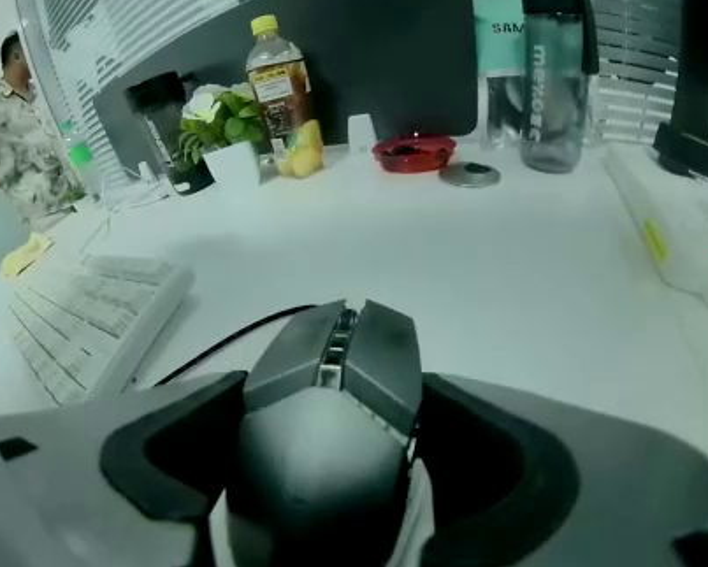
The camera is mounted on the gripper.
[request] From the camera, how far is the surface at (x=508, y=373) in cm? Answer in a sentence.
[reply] It's 12.0 cm away.
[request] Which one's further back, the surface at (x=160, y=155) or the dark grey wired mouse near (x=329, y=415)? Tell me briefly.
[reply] Probably the surface at (x=160, y=155).
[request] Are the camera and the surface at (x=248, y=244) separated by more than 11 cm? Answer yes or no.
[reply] Yes.
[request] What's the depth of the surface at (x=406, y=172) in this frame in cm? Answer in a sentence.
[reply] Its depth is about 28.4 cm.
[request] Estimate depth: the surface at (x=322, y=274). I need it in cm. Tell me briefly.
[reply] Around 19.1 cm.
